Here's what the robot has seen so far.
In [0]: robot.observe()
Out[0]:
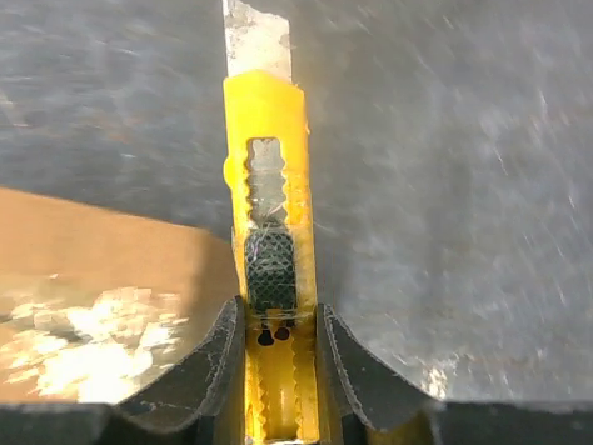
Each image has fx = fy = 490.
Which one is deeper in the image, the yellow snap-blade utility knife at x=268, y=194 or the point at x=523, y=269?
point at x=523, y=269
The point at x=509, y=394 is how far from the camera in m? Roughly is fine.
0.29
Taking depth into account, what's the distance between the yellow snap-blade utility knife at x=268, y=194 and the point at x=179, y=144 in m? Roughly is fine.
0.24
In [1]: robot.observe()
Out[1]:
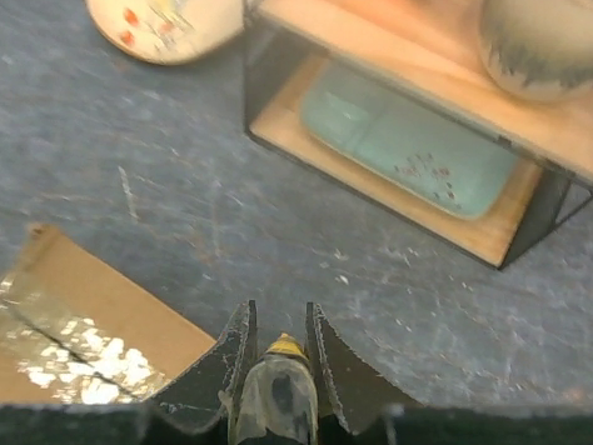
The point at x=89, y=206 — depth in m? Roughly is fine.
0.48
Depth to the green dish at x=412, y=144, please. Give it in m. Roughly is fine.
0.51
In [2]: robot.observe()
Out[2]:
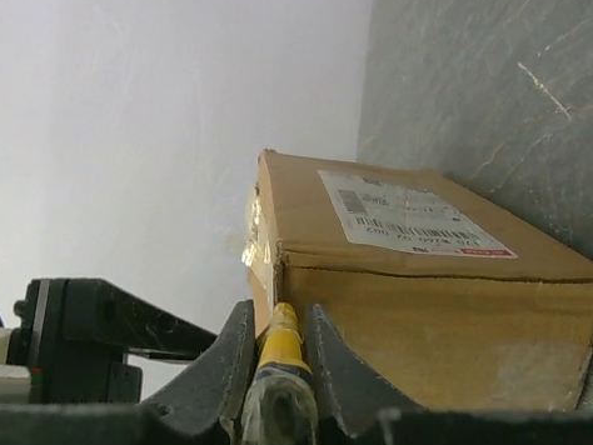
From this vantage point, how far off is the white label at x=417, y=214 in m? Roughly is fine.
0.26
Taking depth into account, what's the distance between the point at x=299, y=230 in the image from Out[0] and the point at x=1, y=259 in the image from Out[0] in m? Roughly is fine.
0.14
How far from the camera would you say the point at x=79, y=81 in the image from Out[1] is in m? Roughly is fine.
0.55
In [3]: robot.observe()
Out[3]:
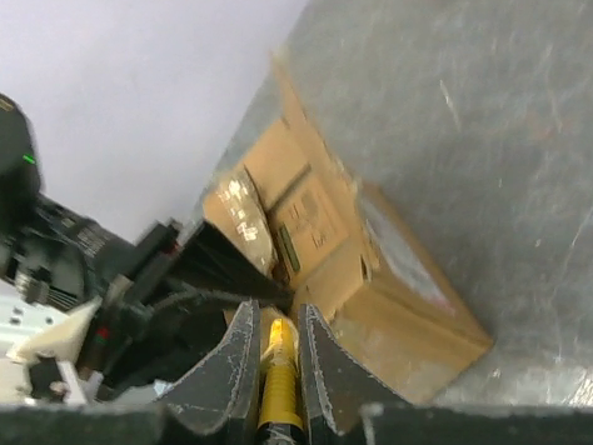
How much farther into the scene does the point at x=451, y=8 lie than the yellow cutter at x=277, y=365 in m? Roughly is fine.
0.41
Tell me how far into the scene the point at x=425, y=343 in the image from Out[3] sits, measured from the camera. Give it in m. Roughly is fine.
0.31
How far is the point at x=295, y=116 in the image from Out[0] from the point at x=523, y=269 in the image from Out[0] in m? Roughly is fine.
0.23
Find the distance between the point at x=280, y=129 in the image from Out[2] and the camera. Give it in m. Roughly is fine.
0.70
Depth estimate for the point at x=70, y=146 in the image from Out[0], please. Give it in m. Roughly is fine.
0.37
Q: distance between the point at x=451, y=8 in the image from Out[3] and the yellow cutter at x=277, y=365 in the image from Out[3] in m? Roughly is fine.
0.51
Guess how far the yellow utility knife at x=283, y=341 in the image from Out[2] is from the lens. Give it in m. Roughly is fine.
0.10
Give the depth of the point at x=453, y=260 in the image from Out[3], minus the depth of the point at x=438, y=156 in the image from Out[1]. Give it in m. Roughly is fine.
-0.11
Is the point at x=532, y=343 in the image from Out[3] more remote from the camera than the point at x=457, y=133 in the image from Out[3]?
nope
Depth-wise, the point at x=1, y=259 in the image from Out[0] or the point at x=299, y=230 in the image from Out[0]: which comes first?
point at x=299, y=230 in the image from Out[0]
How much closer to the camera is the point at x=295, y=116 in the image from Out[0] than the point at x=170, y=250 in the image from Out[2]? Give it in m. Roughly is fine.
0.55
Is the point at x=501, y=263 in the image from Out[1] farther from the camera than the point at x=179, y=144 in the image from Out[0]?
yep
